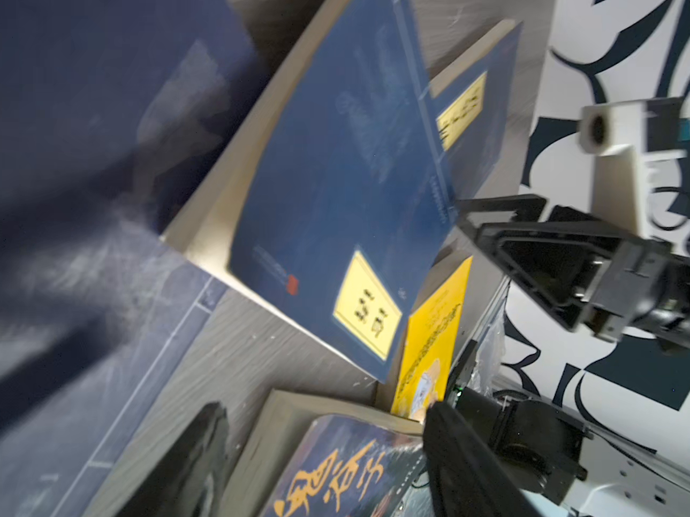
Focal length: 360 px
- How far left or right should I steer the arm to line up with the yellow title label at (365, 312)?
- right 1 inch
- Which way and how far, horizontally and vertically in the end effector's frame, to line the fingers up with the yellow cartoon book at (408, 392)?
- right 3 inches; down 7 inches
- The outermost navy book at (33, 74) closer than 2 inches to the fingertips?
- nope
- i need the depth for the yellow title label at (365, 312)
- 7 inches
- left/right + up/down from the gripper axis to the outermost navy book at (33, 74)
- left 2 inches; up 3 inches
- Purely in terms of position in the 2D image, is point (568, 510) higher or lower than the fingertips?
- lower
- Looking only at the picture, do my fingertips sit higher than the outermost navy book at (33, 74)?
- nope
